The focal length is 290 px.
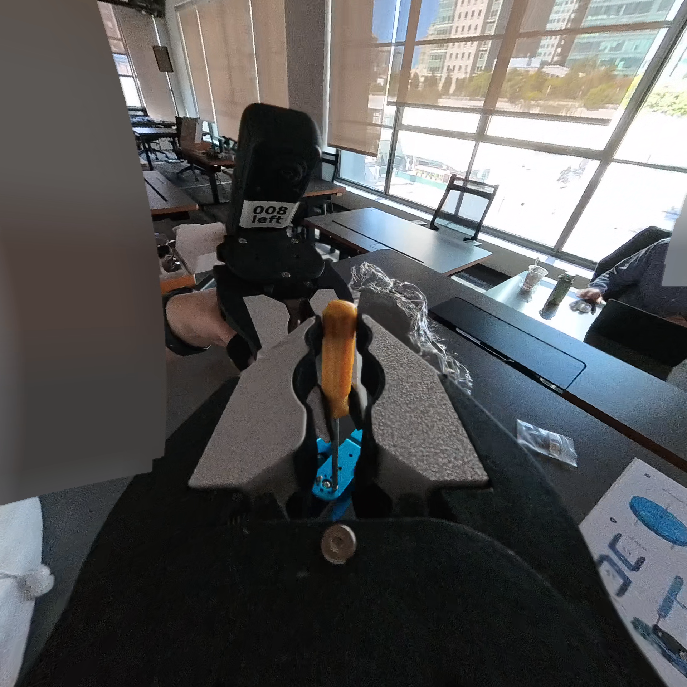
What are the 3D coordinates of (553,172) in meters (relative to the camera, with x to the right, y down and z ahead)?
(2.026, -1.647, 2.778)

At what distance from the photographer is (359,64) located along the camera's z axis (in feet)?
12.323

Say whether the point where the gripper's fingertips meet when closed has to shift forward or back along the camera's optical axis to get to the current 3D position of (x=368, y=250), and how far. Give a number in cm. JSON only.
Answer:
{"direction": "forward", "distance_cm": 170.5}

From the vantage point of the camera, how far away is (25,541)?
22.8 centimetres

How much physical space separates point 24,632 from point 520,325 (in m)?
0.699

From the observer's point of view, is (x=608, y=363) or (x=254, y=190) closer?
(x=254, y=190)

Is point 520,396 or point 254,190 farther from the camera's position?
point 520,396

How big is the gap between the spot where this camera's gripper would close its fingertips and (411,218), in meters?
4.057

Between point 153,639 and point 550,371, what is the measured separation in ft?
1.787

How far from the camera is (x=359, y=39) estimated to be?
3.604m

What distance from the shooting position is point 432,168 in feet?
12.115

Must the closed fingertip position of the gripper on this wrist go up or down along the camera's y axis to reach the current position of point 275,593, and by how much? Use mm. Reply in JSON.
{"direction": "down", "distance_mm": 52}

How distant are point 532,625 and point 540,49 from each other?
397.1cm

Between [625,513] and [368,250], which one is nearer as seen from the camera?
[625,513]

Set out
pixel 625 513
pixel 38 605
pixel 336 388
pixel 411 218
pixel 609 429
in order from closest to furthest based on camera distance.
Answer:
pixel 336 388
pixel 38 605
pixel 625 513
pixel 609 429
pixel 411 218

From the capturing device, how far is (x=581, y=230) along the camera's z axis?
2.785m

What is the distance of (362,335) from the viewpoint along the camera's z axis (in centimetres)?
12.2

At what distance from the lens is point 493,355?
475 millimetres

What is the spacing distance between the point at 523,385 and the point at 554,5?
372.1 cm

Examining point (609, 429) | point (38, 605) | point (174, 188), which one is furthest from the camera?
point (174, 188)

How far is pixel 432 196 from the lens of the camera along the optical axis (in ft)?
12.607

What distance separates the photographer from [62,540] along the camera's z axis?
9.69 inches

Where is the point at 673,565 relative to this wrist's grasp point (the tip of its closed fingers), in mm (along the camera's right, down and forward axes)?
(297, 212, 105)

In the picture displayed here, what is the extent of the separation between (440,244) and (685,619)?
82.24 inches

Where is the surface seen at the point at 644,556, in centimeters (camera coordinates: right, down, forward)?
(27.5, 19.5, 26.3)

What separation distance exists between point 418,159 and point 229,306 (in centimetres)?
445.2

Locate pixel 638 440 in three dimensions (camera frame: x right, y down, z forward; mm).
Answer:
(385, 127, 377)
